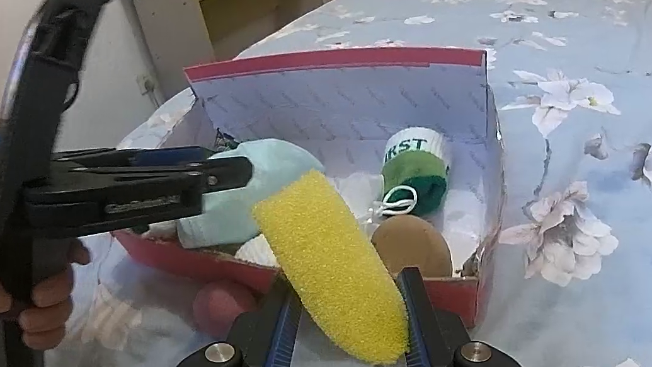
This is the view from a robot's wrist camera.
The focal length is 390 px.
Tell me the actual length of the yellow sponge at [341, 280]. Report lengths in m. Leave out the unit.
0.058
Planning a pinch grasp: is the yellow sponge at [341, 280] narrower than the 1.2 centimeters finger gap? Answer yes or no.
no
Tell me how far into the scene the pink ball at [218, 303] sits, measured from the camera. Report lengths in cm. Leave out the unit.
21.8
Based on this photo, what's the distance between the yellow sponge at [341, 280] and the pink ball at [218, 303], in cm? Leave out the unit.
14.8
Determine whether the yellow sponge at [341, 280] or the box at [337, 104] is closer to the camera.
yellow sponge
